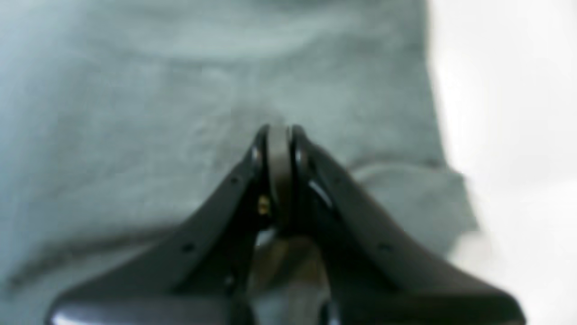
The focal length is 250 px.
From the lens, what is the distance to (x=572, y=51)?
0.119m

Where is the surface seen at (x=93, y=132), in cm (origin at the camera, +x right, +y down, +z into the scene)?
(-9.9, -1.5, 12.5)

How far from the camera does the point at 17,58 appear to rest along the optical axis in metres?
0.130

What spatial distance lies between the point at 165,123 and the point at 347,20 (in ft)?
0.355

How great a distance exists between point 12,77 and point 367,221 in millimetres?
188

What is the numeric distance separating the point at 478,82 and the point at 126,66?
0.592 feet

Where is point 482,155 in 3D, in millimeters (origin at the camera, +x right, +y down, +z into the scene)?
(89, -4, 113)

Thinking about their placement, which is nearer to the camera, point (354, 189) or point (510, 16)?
point (354, 189)

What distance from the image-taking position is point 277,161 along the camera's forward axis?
96mm

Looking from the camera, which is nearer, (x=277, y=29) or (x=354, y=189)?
(x=354, y=189)

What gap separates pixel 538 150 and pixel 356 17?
0.106m

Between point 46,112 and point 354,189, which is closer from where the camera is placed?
point 354,189

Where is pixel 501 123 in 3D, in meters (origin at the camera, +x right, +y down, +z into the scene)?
(0.100, -0.018, 0.115)

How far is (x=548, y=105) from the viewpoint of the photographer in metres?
0.114

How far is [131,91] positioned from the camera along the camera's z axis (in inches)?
5.08

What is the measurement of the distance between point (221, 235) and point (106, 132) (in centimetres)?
10.6

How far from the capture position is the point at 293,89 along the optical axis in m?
0.127

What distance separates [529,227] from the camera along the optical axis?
0.104 meters

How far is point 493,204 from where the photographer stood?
0.353 ft

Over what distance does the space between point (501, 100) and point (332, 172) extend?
97 mm

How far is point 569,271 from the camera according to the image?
9.9cm
